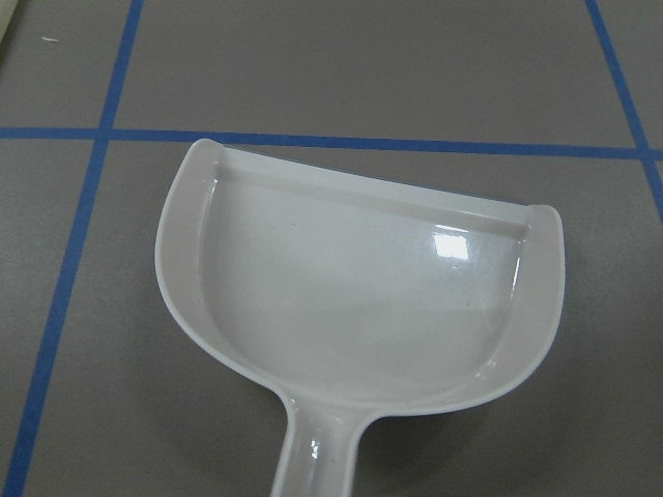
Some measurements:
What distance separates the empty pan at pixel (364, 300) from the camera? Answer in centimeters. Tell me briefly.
Looks like 28.6 centimeters.
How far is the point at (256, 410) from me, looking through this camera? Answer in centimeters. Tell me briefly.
About 26.2 centimeters.
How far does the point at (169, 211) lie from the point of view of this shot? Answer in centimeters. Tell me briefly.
Looks like 28.2 centimeters.
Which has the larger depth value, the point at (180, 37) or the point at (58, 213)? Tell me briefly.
The point at (180, 37), by depth.
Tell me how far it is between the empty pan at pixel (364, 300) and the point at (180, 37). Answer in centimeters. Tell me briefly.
26.4 centimeters or so.
